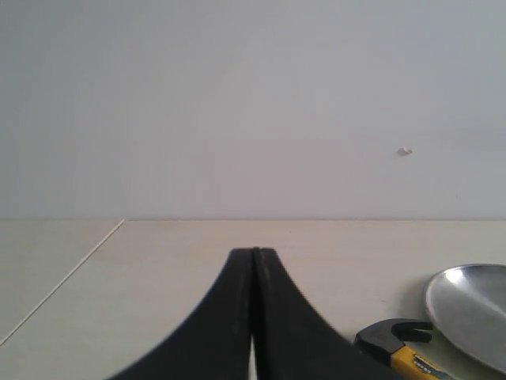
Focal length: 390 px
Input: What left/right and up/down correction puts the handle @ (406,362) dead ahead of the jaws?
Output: I'd say 141 mm right and 219 mm down.
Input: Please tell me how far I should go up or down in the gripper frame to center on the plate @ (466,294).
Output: The up/down move of the end effector in its own frame that lines it up with the plate @ (466,294) is 229 mm down.
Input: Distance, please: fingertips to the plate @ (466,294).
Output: Something like 447 mm.
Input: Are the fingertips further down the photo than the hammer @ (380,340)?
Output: No.
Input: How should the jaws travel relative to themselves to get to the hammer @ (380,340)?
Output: The move is 126 mm right, 220 mm down and 204 mm forward.
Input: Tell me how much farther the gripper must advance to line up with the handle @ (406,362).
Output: 178 mm from the fingertips.
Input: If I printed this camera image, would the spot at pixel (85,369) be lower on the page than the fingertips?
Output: Yes.
